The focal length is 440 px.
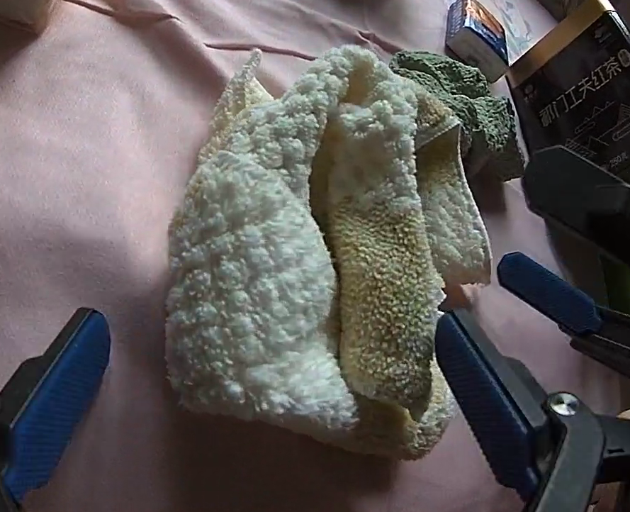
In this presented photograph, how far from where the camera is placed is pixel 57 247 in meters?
0.11

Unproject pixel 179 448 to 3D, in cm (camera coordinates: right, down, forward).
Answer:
(-3.8, 5.9, 11.6)

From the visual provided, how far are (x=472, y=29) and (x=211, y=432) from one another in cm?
30.6

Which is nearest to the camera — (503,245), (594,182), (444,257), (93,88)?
(594,182)

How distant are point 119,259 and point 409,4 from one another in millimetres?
289

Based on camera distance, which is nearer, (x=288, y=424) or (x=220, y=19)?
(x=288, y=424)

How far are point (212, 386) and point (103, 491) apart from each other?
2.05 inches

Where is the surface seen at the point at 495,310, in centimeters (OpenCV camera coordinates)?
(9.4, 3.1, 21.3)

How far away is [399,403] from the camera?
0.11m

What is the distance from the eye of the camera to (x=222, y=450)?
123 millimetres

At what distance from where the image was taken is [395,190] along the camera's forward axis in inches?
4.85

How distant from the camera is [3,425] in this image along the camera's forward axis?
6.2 centimetres

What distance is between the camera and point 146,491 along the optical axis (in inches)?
4.23

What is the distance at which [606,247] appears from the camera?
0.09 m

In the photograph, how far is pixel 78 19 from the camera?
14.3cm

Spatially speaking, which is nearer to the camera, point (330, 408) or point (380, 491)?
point (330, 408)

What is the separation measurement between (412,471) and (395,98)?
0.14 m

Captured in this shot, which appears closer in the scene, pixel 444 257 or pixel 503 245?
pixel 444 257

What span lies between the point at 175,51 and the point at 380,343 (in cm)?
14.0

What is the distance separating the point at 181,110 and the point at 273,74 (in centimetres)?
5.4

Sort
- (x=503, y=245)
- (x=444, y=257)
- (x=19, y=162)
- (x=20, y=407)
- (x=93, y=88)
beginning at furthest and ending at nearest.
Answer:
(x=503, y=245), (x=444, y=257), (x=93, y=88), (x=19, y=162), (x=20, y=407)

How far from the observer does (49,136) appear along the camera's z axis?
121mm

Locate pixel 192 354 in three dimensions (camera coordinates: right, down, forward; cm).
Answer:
(-2.8, 2.4, 9.9)
